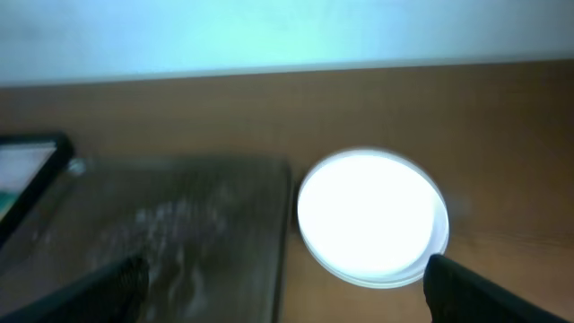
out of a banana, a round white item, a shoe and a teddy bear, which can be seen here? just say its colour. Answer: white
Do you think the spot at pixel x=151, y=100 or the plates at x=368, y=217 is closer to the camera? Reply in plain English. Answer: Measured from the camera, the closer of the spot at pixel x=151, y=100 and the plates at x=368, y=217 is the plates at x=368, y=217.
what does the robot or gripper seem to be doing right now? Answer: it seems to be hovering over a table near a round white item, but the exact task isn't clear.
If I drew a straight line from the spot at pixel x=109, y=247 to the spot at pixel x=97, y=49, how long would it be? In millimeters, please. Reply in plain English. Answer: Between the spot at pixel x=109, y=247 and the spot at pixel x=97, y=49, the distance is 510 mm.
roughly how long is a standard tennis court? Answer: about 24 metres
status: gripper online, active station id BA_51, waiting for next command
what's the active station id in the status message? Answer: the active station id is BA_51.
The plates at x=368, y=217 from the spot at pixel x=369, y=175, distance? In millimeters, please. Reply in plain English. Answer: A straight line from the plates at x=368, y=217 to the spot at pixel x=369, y=175 would be 68 mm long.
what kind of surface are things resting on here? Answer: they're on a brown surface that looks like a wooden table.
What's the camera depth reading for the spot at pixel x=497, y=231? In millimeters, please. Reply in plain English. Answer: The distance from the camera to the spot at pixel x=497, y=231 is 369 mm.
